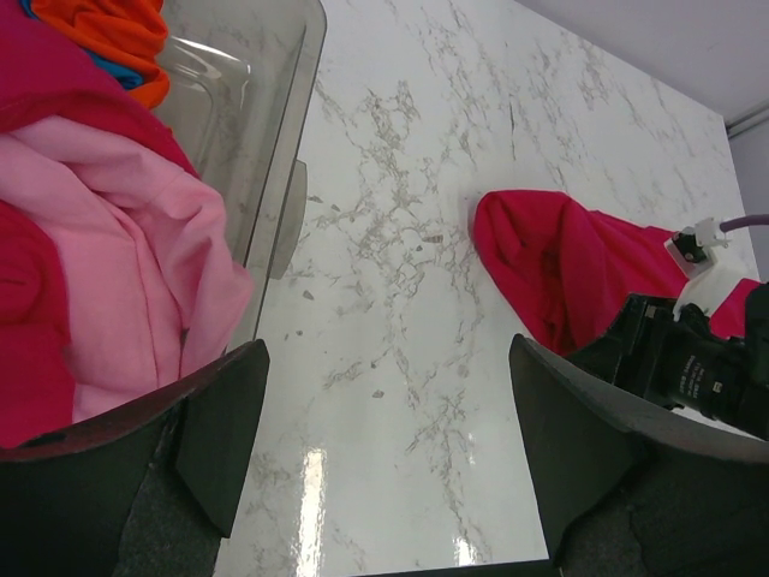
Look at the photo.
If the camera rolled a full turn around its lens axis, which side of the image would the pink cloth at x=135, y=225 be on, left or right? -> left
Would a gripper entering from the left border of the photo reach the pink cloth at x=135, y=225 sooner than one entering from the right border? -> yes
